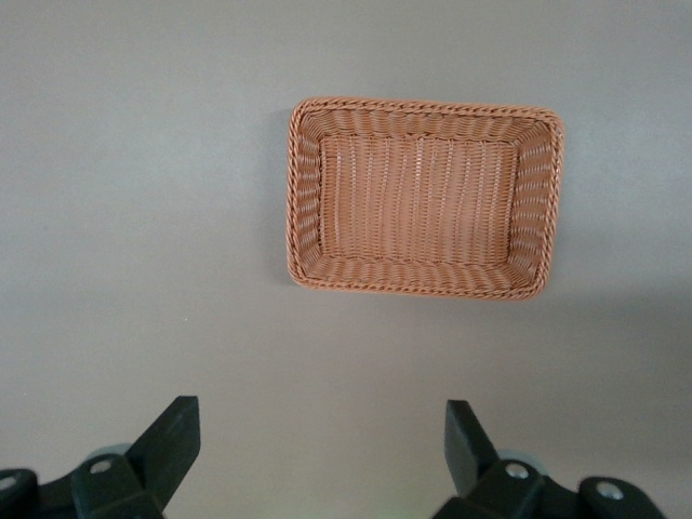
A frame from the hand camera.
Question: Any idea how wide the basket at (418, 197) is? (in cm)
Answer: About 24.4 centimetres.

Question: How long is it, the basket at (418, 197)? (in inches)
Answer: close to 13.5 inches

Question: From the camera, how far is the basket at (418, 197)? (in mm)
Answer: It's 594 millimetres away.

